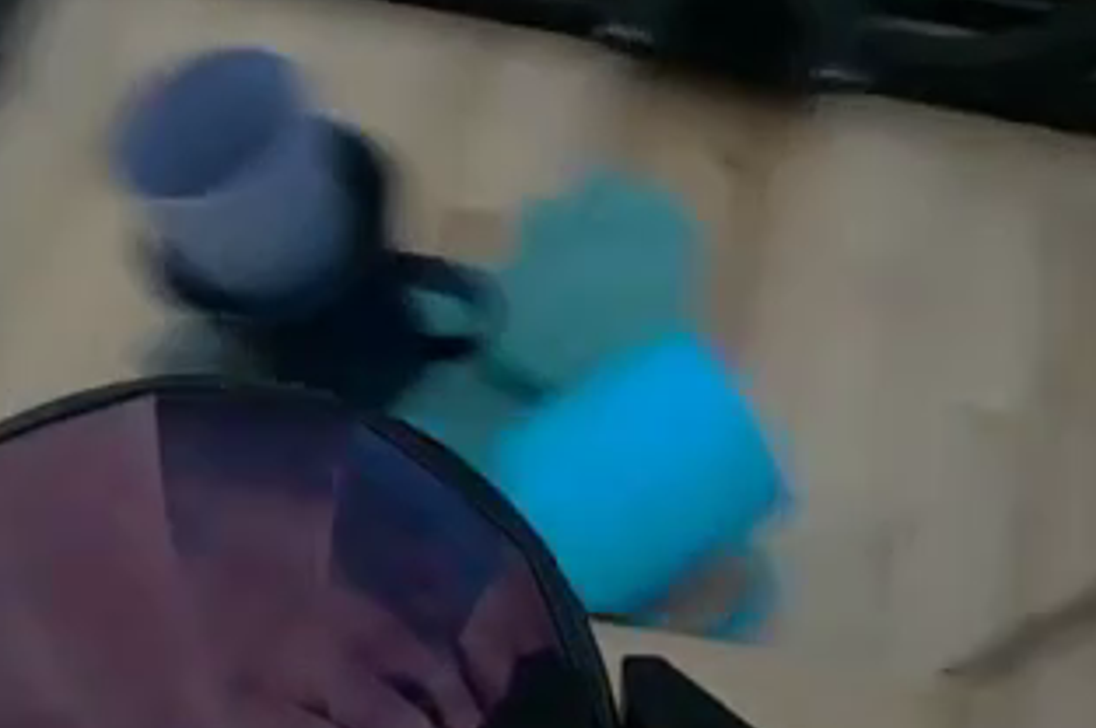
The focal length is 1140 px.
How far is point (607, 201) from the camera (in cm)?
52.0
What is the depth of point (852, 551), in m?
0.48
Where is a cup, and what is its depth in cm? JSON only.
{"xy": [225, 127], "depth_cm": 41.3}
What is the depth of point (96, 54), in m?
0.59
